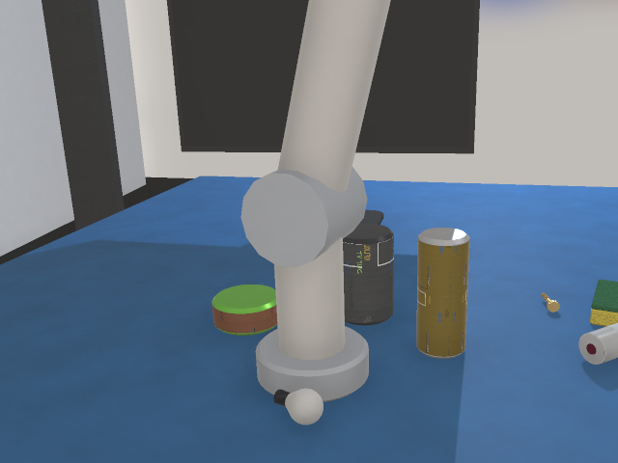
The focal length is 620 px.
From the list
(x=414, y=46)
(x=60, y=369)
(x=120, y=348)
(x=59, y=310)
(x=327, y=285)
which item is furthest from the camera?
(x=414, y=46)

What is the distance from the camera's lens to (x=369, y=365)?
2.159ft

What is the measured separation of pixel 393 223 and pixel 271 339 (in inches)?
22.61

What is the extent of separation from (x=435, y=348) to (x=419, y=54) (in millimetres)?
571

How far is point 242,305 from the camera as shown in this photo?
735 mm

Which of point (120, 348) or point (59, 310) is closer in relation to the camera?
point (120, 348)

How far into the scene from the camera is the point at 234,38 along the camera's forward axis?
3.648ft

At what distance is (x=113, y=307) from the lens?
2.735ft

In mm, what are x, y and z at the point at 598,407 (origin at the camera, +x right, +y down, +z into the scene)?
(265, 161, 567)

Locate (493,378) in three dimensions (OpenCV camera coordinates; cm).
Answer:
(18.6, 14.8, 62.3)

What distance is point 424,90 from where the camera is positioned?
3.461 feet

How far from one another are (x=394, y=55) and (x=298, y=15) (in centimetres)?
18.0

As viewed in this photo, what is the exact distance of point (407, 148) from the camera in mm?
1091

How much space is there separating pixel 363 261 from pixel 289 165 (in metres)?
0.212

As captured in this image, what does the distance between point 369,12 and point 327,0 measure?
3.4 cm

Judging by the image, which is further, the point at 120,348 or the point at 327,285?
the point at 120,348

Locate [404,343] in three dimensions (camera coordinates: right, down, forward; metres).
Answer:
(0.108, 0.127, 0.701)

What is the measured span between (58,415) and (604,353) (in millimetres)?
541

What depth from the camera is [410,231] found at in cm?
111.3

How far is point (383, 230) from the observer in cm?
75.1

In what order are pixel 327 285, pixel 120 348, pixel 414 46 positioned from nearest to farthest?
pixel 327 285, pixel 120 348, pixel 414 46

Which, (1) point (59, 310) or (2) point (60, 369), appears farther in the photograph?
(1) point (59, 310)

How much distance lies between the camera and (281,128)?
113.8cm
